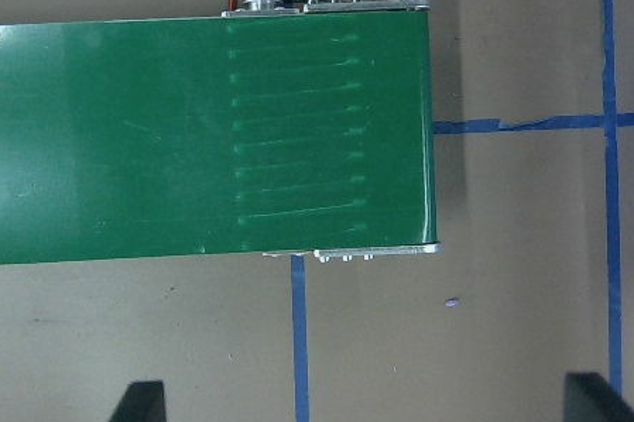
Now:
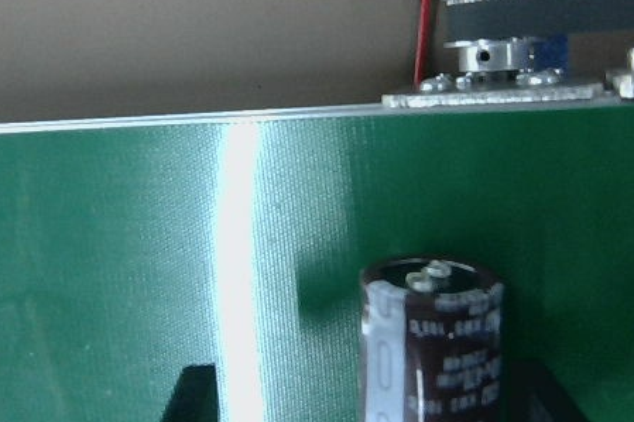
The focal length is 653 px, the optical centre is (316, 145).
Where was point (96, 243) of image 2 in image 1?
[86, 77]
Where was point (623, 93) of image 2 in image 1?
[304, 12]
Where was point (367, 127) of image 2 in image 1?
[215, 24]
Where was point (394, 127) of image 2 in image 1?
[225, 24]
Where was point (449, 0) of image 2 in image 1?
out of view
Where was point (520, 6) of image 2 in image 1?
out of view
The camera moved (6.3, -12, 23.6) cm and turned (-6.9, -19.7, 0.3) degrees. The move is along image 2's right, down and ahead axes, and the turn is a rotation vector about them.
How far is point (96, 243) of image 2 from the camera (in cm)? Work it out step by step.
Same point in image 1: (86, 77)
Lens distortion: small
Without the rotation = (86, 77) rotated by (6.9, 19.7, -0.3) degrees = (317, 2)
Shift in y = 2 - 243 = -241 px
Pixels from centre = 2 - 145 = -143 px
Depth = (focal length * move down - pixels from centre * move ahead) / shift = (653 * (-12) - (-143) * 23.6) / (-241) = (-7836 - (-3374.8)) / (-241) = -4461.2 / (-241) = 18.5 cm
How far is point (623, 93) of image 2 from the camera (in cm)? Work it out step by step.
Same point in image 1: (304, 12)
Lens distortion: small
Without the rotation = (304, 12) rotated by (6.9, 19.7, -0.3) degrees = (539, -84)
Shift in y = -84 - 93 = -177 px
Pixels from centre = -84 - 145 = -229 px
Depth = (focal length * move down - pixels from centre * move ahead) / shift = (653 * (-12) - (-229) * 23.6) / (-177) = (-7836 - (-5404.4)) / (-177) = -2431.6 / (-177) = 13.7 cm
